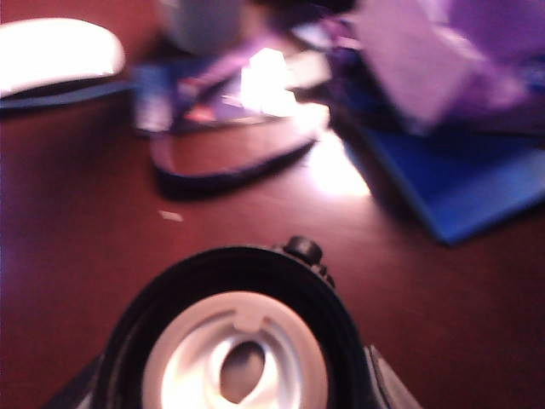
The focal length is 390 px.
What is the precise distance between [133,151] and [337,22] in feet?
0.587

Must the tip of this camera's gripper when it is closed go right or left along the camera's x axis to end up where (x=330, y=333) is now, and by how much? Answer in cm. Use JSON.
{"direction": "right", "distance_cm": 2.2}

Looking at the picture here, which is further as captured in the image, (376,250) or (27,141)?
(27,141)

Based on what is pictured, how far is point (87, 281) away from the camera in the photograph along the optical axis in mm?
221

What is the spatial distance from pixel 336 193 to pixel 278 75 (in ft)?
0.340

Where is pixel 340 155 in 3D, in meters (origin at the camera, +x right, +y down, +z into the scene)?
(0.043, -0.033, 0.264)

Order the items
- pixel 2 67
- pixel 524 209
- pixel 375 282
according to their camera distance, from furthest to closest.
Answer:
pixel 2 67
pixel 524 209
pixel 375 282

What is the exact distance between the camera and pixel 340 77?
0.275 metres

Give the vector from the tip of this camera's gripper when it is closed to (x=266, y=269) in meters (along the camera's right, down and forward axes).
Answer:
(0.006, -0.020, 0.004)

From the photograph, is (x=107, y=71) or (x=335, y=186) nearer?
(x=335, y=186)

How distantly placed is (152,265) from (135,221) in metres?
0.031

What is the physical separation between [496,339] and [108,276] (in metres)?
0.218

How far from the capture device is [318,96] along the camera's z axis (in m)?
0.284

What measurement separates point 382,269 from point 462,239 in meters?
0.055

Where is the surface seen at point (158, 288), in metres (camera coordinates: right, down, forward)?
(-0.029, 0.021, 0.093)

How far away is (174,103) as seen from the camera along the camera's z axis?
0.275m

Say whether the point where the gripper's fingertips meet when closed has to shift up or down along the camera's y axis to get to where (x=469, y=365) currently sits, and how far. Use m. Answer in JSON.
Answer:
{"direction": "down", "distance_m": 0.048}

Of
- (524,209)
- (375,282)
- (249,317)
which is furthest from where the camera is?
(524,209)

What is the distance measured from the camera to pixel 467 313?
0.709 ft

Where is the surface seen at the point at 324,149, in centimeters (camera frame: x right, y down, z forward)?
(3.3, -3.7, 26.6)

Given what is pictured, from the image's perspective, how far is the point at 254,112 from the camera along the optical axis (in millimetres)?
275

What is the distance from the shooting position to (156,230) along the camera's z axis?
0.236 metres

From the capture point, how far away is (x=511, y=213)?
0.244m

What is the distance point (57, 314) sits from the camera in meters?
0.213

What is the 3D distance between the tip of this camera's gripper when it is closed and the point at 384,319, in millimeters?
139

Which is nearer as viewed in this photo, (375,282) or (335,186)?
(375,282)
